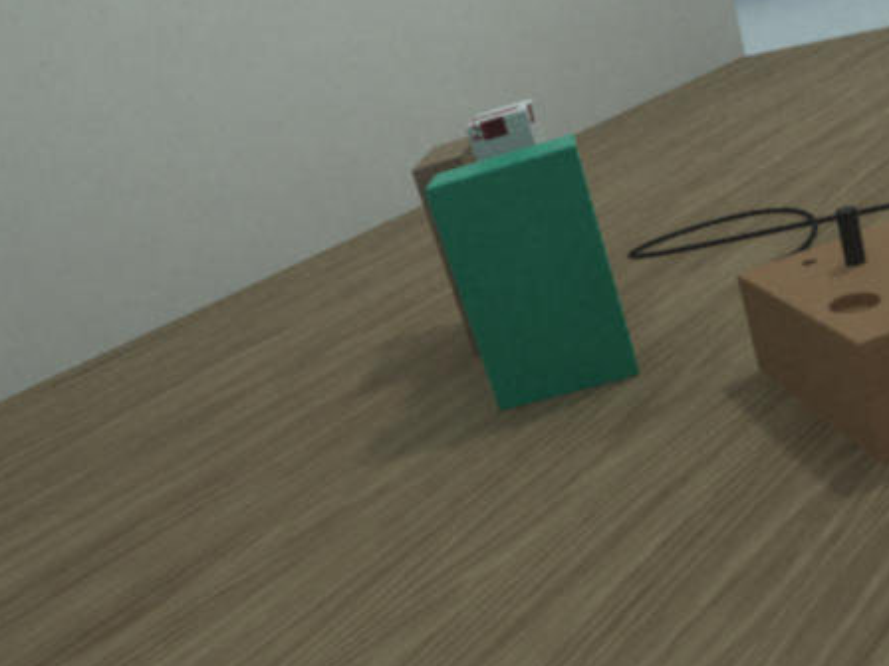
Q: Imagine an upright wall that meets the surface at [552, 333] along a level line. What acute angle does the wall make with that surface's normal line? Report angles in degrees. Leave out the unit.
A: 90
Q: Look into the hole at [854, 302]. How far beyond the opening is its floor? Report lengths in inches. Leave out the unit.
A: 0.2
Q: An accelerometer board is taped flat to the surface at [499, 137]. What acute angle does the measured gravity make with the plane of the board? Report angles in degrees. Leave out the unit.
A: 0
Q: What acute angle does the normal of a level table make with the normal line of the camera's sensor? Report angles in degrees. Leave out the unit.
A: 72
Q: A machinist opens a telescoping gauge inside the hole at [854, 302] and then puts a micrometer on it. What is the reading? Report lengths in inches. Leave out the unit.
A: 0.7
